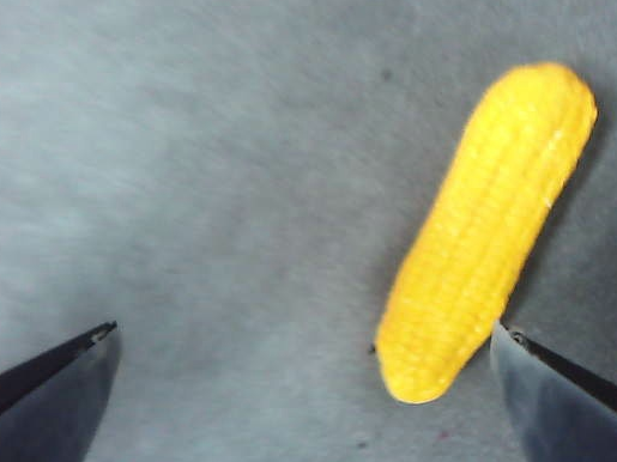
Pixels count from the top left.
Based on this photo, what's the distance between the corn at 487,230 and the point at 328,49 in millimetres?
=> approximately 120 millimeters
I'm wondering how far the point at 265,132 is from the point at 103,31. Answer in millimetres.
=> approximately 114 millimeters
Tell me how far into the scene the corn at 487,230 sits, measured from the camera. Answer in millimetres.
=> approximately 185 millimeters
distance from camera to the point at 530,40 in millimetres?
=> approximately 226 millimeters
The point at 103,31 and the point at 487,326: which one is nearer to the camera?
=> the point at 487,326
